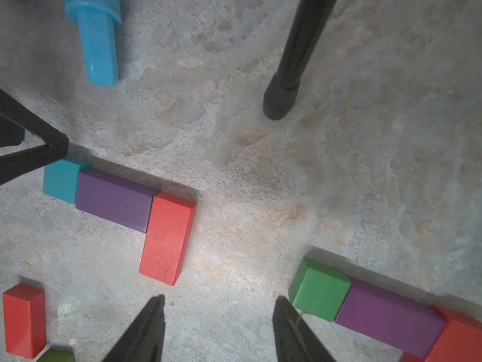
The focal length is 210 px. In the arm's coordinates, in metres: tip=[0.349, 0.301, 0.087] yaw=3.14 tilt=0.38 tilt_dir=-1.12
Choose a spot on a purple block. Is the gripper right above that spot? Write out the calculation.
Purple block: pixel (400, 322)
Where the gripper would land: (234, 241)
Error right in the picture ≈ 0.111 m
Error up in the picture ≈ -0.038 m
Picture right, in the arm's axes = (cos(yaw), sin(yaw)) = (cos(3.14), sin(3.14)) = (-1.000, 0.002)
Picture up, in the arm's axes = (-sin(yaw), cos(yaw)) = (-0.002, -1.000)
Move = error right * picture right + error up * picture up = 0.111 * (-1.000, 0.002) + (-0.038) * (-0.002, -1.000) = (-0.111, 0.038) m
Target = tip + move = (0.349, 0.301) + (-0.111, 0.038) = (0.238, 0.339) m
Distance to move = sqrt((-0.111)^2 + 0.038^2) = 0.117 m
Lined up (within 0.02 m)? 0.117 >= 0.02, so no
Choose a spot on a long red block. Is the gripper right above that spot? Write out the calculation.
Long red block: pixel (22, 298)
Where the gripper would land: (234, 241)
Error right in the picture ≈ -0.192 m
Error up in the picture ≈ -0.059 m
Picture right, in the arm's axes = (cos(yaw), sin(yaw)) = (cos(3.14), sin(3.14)) = (-1.000, 0.002)
Picture up, in the arm's axes = (-sin(yaw), cos(yaw)) = (-0.002, -1.000)
Move = error right * picture right + error up * picture up = -0.192 * (-1.000, 0.002) + (-0.059) * (-0.002, -1.000) = (0.192, 0.059) m
Target = tip + move = (0.349, 0.301) + (0.192, 0.059) = (0.541, 0.360) m
Distance to move = sqrt(0.192^2 + 0.059^2) = 0.201 m
Lined up (within 0.02 m)? 0.201 >= 0.02, so no
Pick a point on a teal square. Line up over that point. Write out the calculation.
Teal square: pixel (60, 182)
Where the gripper would land: (234, 241)
Error right in the picture ≈ -0.134 m
Error up in the picture ≈ 0.042 m
Picture right, in the arm's axes = (cos(yaw), sin(yaw)) = (cos(3.14), sin(3.14)) = (-1.000, 0.002)
Picture up, in the arm's axes = (-sin(yaw), cos(yaw)) = (-0.002, -1.000)
Move = error right * picture right + error up * picture up = -0.134 * (-1.000, 0.002) + 0.042 * (-0.002, -1.000) = (0.134, -0.042) m
Target = tip + move = (0.349, 0.301) + (0.134, -0.042) = (0.483, 0.259) m
Distance to move = sqrt(0.134^2 + (-0.042)^2) = 0.140 m
Lined up before moving (within 0.02 m)? 0.140 >= 0.02, so no
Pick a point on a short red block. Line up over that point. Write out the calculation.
Short red block: pixel (467, 341)
Where the gripper would land: (234, 241)
Error right in the picture ≈ 0.149 m
Error up in the picture ≈ -0.045 m
Picture right, in the arm's axes = (cos(yaw), sin(yaw)) = (cos(3.14), sin(3.14)) = (-1.000, 0.002)
Picture up, in the arm's axes = (-sin(yaw), cos(yaw)) = (-0.002, -1.000)
Move = error right * picture right + error up * picture up = 0.149 * (-1.000, 0.002) + (-0.045) * (-0.002, -1.000) = (-0.149, 0.045) m
Target = tip + move = (0.349, 0.301) + (-0.149, 0.045) = (0.200, 0.346) m
Distance to move = sqrt((-0.149)^2 + 0.045^2) = 0.156 m
Lined up before moving (within 0.02 m)? 0.156 >= 0.02, so no
